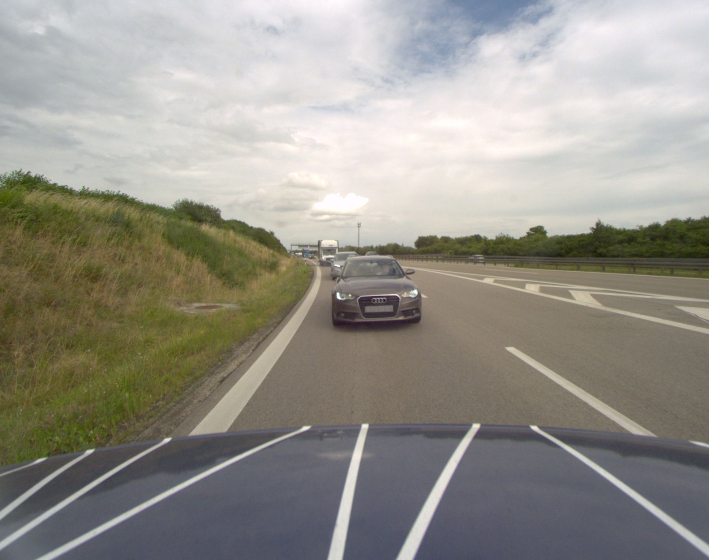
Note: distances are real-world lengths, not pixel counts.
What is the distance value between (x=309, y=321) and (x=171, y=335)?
3.18m

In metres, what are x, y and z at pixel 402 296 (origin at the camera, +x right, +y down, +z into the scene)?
(0.95, 0.31, 6.42)

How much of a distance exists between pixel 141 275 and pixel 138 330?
3454mm

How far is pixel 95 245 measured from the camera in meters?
11.4

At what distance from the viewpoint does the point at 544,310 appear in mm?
8669

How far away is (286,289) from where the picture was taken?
14.3m

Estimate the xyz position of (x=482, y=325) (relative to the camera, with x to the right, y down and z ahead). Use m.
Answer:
(2.80, 0.98, 7.13)

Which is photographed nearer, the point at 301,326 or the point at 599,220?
the point at 301,326

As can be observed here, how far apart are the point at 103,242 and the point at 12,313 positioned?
20.0ft

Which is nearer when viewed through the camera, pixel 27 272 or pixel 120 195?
pixel 27 272

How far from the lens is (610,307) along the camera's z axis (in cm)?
863

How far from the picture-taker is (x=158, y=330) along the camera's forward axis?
317 inches

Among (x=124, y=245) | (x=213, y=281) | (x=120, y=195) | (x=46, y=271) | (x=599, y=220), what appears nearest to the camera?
(x=46, y=271)

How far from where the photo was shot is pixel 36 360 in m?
6.03

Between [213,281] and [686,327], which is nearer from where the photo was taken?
[686,327]

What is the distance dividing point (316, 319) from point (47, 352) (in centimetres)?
515

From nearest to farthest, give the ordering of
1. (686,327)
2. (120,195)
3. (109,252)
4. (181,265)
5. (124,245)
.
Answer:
1. (686,327)
2. (109,252)
3. (124,245)
4. (181,265)
5. (120,195)

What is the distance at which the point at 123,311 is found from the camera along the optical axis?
8.80 metres

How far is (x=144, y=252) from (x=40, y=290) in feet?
21.9

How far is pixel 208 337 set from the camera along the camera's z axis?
701 centimetres

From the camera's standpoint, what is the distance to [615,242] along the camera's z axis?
40357 millimetres

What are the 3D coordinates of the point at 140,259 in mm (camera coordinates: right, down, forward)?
(-8242, -820, 12990)

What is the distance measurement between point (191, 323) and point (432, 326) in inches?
236
